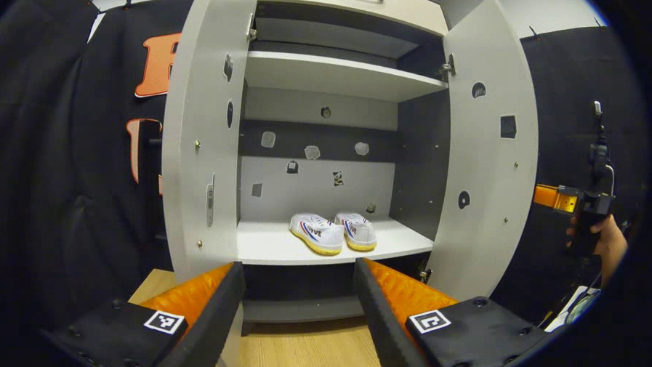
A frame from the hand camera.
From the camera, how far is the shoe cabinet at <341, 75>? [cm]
About 49.9cm
